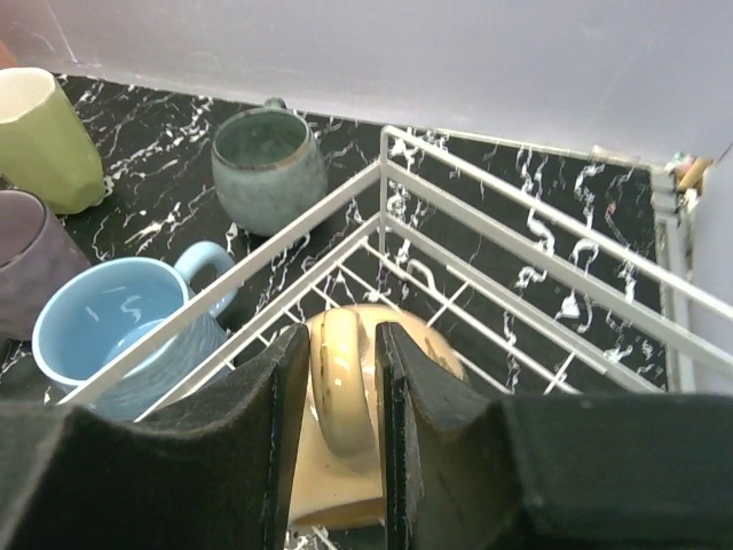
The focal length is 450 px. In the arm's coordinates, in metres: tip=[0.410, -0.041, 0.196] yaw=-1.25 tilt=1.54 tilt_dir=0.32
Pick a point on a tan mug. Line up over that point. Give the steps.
Tan mug: at (337, 484)
Where the gripper would land: (342, 329)
Error right in the picture ~ -0.004 m
Error up in the picture ~ -0.038 m
Picture right, in the arm's axes = (cos(yaw), sin(yaw)) = (cos(-1.25), sin(-1.25)) = (0.315, -0.949)
Picture up, in the arm's axes = (-sin(yaw), cos(yaw)) = (0.949, 0.315)
Move = error right * picture right + error up * picture up = -0.004 * (0.315, -0.949) + (-0.038) * (0.949, 0.315) = (-0.037, -0.008) m
Goal = tip + move = (0.410, -0.041) + (-0.037, -0.008) = (0.373, -0.049) m
Distance to move = sqrt((-0.037)**2 + (-0.008)**2) = 0.038 m
Lined up before the move (within 0.02 m)? 0.038 >= 0.02, so no
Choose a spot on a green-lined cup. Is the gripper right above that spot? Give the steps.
Green-lined cup: at (49, 157)
Where the gripper would land: (342, 329)
Error right in the picture ~ -0.258 m
Error up in the picture ~ 0.241 m
Picture right, in the arm's axes = (cos(yaw), sin(yaw)) = (cos(-1.25), sin(-1.25)) = (0.315, -0.949)
Picture up, in the arm's axes = (-sin(yaw), cos(yaw)) = (0.949, 0.315)
Move = error right * picture right + error up * picture up = -0.258 * (0.315, -0.949) + 0.241 * (0.949, 0.315) = (0.147, 0.321) m
Goal = tip + move = (0.410, -0.041) + (0.147, 0.321) = (0.557, 0.280) m
Distance to move = sqrt(0.147**2 + 0.321**2) = 0.353 m
Lined up (within 0.02 m)? 0.353 >= 0.02, so no
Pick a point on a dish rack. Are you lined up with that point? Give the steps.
Dish rack: at (688, 350)
Where the gripper would land: (342, 329)
Error right in the picture ~ 0.168 m
Error up in the picture ~ 0.027 m (measured in the arm's xy plane; from this camera angle, the point appears below the landing spot)
Picture right, in the arm's axes = (cos(yaw), sin(yaw)) = (cos(-1.25), sin(-1.25)) = (0.315, -0.949)
Picture up, in the arm's axes = (-sin(yaw), cos(yaw)) = (0.949, 0.315)
Move = error right * picture right + error up * picture up = 0.168 * (0.315, -0.949) + 0.027 * (0.949, 0.315) = (0.079, -0.151) m
Goal = tip + move = (0.410, -0.041) + (0.079, -0.151) = (0.489, -0.192) m
Distance to move = sqrt(0.079**2 + (-0.151)**2) = 0.170 m
Lined up (within 0.02 m)? 0.170 >= 0.02, so no
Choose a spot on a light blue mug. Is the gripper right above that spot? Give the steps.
Light blue mug: at (116, 303)
Where the gripper would land: (342, 329)
Error right in the picture ~ -0.164 m
Error up in the picture ~ 0.100 m
Picture right, in the arm's axes = (cos(yaw), sin(yaw)) = (cos(-1.25), sin(-1.25)) = (0.315, -0.949)
Picture up, in the arm's axes = (-sin(yaw), cos(yaw)) = (0.949, 0.315)
Move = error right * picture right + error up * picture up = -0.164 * (0.315, -0.949) + 0.100 * (0.949, 0.315) = (0.043, 0.187) m
Goal = tip + move = (0.410, -0.041) + (0.043, 0.187) = (0.453, 0.146) m
Distance to move = sqrt(0.043**2 + 0.187**2) = 0.192 m
Lined up (within 0.02 m)? 0.192 >= 0.02, so no
